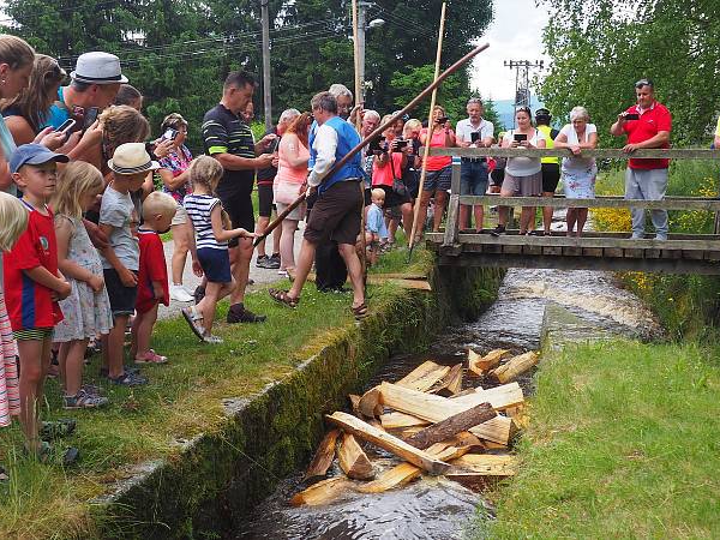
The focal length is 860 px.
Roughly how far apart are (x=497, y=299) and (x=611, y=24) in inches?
197

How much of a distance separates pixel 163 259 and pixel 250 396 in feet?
3.94

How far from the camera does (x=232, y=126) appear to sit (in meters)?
7.50

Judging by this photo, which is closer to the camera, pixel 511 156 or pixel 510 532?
pixel 510 532

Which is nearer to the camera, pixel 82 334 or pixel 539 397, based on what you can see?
pixel 82 334

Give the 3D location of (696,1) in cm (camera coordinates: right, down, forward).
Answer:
(504, -401, 1282)

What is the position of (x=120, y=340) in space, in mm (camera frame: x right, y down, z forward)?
(-1411, 414, 5067)

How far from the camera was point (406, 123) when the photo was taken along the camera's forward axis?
501 inches

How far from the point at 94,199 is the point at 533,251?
19.6ft

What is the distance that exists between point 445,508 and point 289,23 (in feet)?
162

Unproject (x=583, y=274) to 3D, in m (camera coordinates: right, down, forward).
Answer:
(3.90, 0.07, 14.94)

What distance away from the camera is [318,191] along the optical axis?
7.73 metres

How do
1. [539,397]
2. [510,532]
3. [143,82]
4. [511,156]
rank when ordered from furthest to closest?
[143,82]
[511,156]
[539,397]
[510,532]

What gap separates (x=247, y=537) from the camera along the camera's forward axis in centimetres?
473

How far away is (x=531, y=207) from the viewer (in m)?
10.1

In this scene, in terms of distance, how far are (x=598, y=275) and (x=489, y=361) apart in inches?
281

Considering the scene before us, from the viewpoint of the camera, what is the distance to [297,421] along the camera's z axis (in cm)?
578

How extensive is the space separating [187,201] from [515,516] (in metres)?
3.32

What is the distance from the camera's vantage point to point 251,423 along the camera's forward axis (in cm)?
497

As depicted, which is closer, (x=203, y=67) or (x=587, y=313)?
(x=587, y=313)

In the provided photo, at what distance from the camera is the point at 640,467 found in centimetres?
439

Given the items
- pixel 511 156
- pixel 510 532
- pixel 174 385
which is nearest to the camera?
pixel 510 532

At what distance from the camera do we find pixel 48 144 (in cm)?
437
